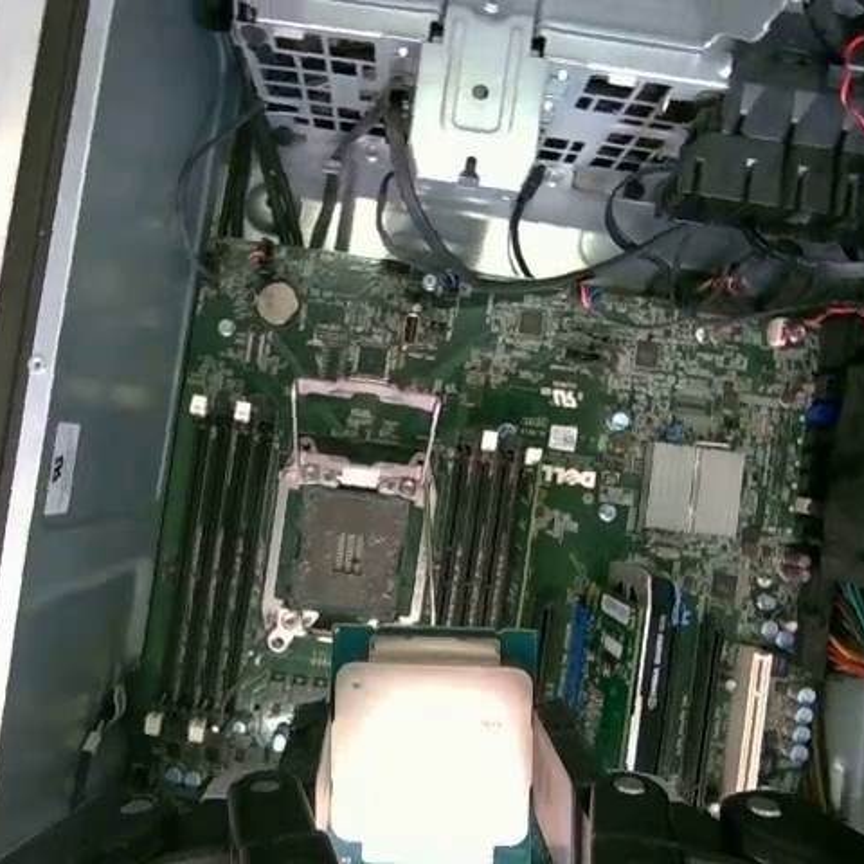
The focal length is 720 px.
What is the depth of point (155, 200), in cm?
28.1
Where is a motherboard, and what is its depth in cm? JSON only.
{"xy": [407, 449], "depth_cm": 34.5}
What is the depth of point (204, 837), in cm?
10.1
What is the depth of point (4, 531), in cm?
19.2
